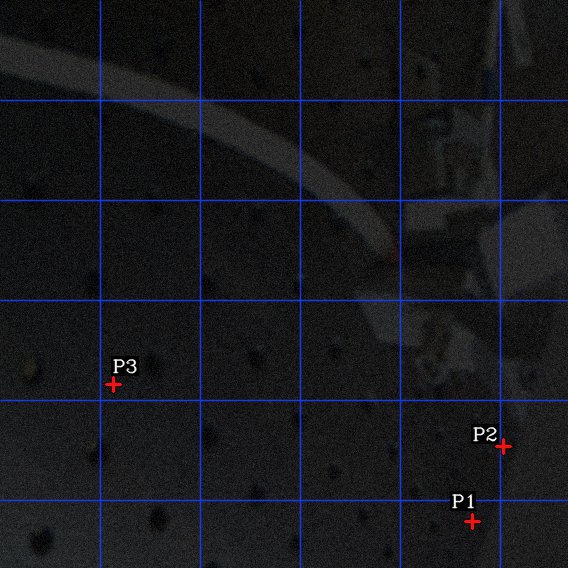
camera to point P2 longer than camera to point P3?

Yes

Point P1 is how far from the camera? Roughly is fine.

23 centimetres

